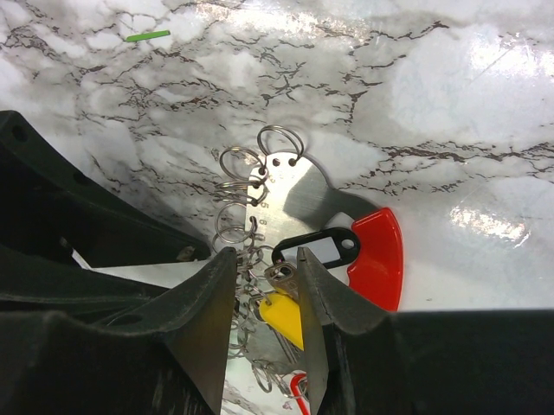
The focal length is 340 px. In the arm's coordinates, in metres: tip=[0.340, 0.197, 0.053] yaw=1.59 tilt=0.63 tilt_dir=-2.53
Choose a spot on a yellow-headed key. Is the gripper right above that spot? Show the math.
Yellow-headed key: at (281, 315)
Spot straight below the gripper: (294, 222)
Gap right in the image ≈ -0.005 m
Gap up in the image ≈ -0.056 m
Image right, in the arm's axes = (cos(yaw), sin(yaw)) = (cos(1.59), sin(1.59)) = (-0.019, 1.000)
Image up, in the arm's axes = (-sin(yaw), cos(yaw)) = (-1.000, -0.019)
Move = gap right × image right + gap up × image up = -0.005 × (-0.019, 1.000) + (-0.056) × (-1.000, -0.019) = (0.056, -0.004) m
New position = tip + move = (0.340, 0.197) + (0.056, -0.004) = (0.396, 0.193) m
Distance to move = √(0.056² + (-0.004)²) = 0.056 m
Lined up (within 0.02 m)? 0.056 ≥ 0.02, so no
